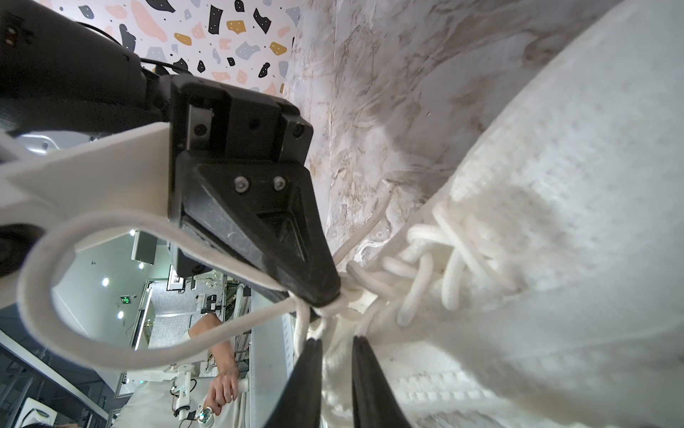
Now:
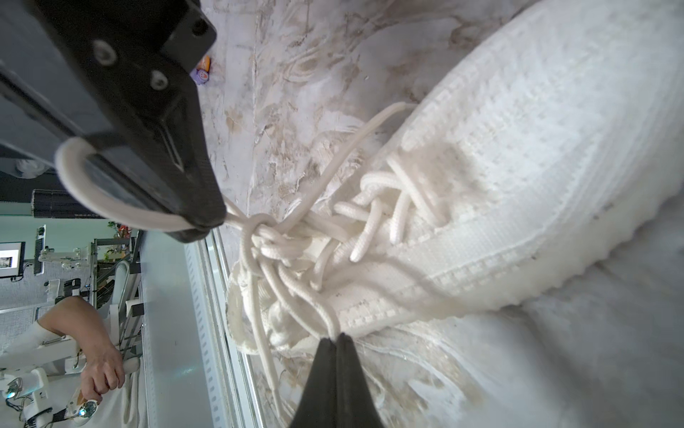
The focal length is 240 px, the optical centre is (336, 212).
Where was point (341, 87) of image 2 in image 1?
[404, 126]
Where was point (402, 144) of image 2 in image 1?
[451, 193]
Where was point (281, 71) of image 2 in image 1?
[351, 119]
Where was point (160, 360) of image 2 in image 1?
[259, 379]
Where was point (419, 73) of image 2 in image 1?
[488, 100]
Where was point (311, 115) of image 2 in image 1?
[376, 157]
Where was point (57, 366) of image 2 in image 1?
[195, 368]
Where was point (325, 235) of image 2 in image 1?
[372, 291]
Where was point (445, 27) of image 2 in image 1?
[516, 45]
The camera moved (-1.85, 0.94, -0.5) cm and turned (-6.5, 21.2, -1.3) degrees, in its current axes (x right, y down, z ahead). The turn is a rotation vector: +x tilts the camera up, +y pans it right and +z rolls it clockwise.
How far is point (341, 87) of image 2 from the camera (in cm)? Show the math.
In image 1: (404, 126)
Lens distortion: small, but non-square pixels can throw off triangulation
Estimated depth ≈ 18.6 cm
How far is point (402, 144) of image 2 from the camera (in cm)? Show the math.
In image 1: (451, 193)
Lens distortion: small
With the camera's turn undone = (451, 193) rotated by (6.5, -21.2, 1.3) degrees = (356, 170)
Disparity in x = 356 − 402 = -46 px
Pixels from centre = 356 − 336 = 20 px
Depth = (focal length × move right − pixels from centre × move ahead) ÷ disparity = (240 × (-1.85) − 20 × (-0.5)) ÷ (-46) = (-444 − (-10)) ÷ (-46) = -434 ÷ (-46) = 9.4 cm
